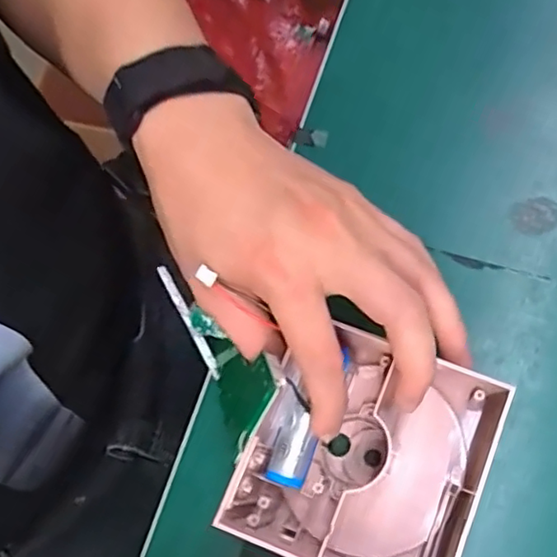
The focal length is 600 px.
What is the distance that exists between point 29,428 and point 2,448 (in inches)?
0.64

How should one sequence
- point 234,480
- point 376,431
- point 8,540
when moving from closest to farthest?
point 234,480 < point 376,431 < point 8,540

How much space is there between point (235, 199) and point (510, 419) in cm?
16.6

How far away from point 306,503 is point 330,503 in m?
0.012

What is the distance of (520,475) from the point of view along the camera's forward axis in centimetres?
27.7

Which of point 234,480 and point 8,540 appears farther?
point 8,540

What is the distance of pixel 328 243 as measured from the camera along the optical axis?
24.5cm

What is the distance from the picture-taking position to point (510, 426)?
27.6cm

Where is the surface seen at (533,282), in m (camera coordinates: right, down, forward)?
(0.136, 0.003, 0.299)

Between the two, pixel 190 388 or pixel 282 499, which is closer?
pixel 282 499

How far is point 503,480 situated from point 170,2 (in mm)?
293

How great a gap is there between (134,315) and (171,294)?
0.518 ft

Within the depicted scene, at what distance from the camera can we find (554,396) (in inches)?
11.19

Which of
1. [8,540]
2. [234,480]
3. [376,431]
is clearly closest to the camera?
[234,480]

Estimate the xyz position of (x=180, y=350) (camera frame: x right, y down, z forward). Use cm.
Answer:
(-7.1, 5.8, 47.6)

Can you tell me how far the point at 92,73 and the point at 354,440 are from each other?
23.4 cm

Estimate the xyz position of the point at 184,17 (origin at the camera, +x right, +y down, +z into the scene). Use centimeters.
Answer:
(-4.4, -13.1, 33.0)

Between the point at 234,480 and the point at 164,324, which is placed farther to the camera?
the point at 164,324

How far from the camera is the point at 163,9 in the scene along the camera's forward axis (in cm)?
32.7

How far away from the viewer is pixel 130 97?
0.917ft

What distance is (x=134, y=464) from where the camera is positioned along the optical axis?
458 millimetres

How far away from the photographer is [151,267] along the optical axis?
0.450 meters

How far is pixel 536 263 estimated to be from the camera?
30.3cm
